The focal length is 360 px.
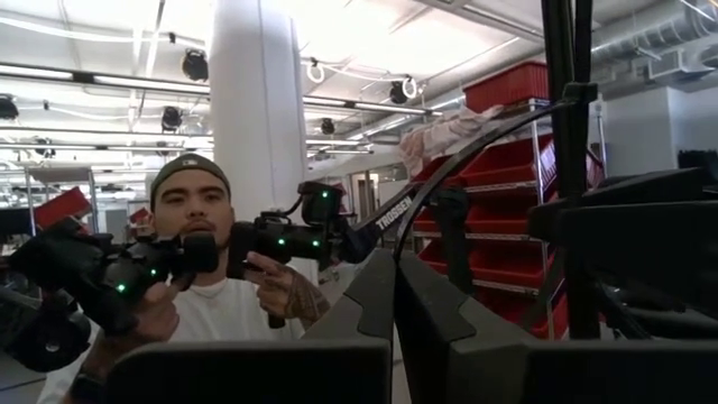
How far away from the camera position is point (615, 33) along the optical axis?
398.1 cm

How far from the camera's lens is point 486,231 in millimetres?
2274

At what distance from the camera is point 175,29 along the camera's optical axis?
3572mm

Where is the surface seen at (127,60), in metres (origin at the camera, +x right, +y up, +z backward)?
(-2.594, 1.576, -3.938)

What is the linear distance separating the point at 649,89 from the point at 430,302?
19.069 ft

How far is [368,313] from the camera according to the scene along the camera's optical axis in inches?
2.60

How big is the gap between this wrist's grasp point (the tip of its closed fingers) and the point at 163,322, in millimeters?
587

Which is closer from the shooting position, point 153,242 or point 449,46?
point 153,242

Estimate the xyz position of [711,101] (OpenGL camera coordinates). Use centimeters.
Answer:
(408.0, 117.9, -416.1)

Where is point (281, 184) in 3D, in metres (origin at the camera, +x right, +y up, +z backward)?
(-0.592, 0.132, -2.640)

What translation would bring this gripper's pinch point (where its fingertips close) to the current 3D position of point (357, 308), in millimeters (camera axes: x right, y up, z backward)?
(-11, -1, 41)

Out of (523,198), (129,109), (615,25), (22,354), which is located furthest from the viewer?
(129,109)

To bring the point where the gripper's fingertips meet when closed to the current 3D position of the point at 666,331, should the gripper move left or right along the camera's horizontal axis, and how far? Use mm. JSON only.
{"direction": "right", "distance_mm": 624}

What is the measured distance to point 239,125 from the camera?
2.629 meters

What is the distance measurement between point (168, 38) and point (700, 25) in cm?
545.1

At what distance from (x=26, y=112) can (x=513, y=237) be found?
573.5 centimetres

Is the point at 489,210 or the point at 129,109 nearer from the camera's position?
the point at 489,210

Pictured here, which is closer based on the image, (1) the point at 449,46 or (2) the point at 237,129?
(2) the point at 237,129

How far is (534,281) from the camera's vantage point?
6.452 feet

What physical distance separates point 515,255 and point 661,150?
358.2 cm

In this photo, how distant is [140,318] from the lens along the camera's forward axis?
1.749ft

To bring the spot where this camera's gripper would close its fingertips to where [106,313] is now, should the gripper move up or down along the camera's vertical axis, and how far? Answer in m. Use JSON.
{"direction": "down", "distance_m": 0.130}

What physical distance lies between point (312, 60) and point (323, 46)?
34.4cm

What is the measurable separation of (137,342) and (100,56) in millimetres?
4485

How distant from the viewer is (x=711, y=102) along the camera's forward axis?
163.79 inches

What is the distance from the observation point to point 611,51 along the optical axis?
13.589 feet

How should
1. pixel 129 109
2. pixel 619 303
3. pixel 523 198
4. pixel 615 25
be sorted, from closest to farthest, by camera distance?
1. pixel 619 303
2. pixel 523 198
3. pixel 615 25
4. pixel 129 109
